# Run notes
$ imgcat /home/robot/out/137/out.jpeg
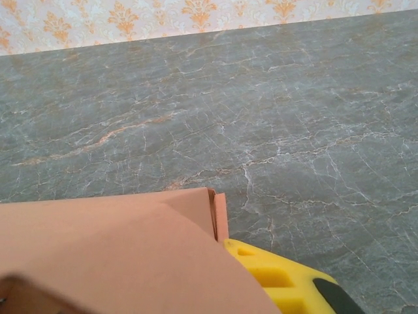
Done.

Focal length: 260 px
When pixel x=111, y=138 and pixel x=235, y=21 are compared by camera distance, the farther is pixel x=235, y=21.
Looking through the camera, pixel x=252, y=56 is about 35.9 centimetres away.
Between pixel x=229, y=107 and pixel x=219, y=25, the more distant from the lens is pixel x=219, y=25.
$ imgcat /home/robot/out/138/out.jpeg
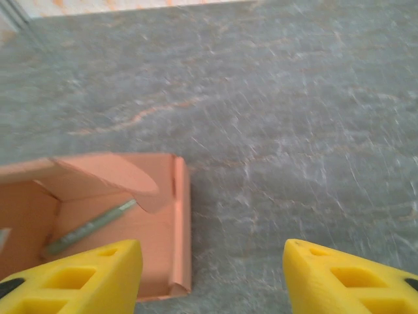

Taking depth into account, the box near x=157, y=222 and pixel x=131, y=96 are 19.6 centimetres apart.
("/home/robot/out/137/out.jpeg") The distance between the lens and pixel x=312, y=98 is 27.0 centimetres.
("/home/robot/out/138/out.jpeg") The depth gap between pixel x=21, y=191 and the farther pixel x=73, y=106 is 14.7 centimetres.
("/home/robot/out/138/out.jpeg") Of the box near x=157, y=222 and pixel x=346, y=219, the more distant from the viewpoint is the box near x=157, y=222.
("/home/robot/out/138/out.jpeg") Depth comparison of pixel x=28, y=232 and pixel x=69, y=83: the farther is pixel x=69, y=83.
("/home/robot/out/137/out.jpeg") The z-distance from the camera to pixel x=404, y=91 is 25.5 centimetres.
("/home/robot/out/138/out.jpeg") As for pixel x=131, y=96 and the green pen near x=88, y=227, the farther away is pixel x=131, y=96.
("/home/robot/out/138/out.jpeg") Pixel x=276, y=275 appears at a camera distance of 19.1 centimetres.
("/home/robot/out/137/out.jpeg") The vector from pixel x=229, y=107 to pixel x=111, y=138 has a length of 13.2 centimetres.
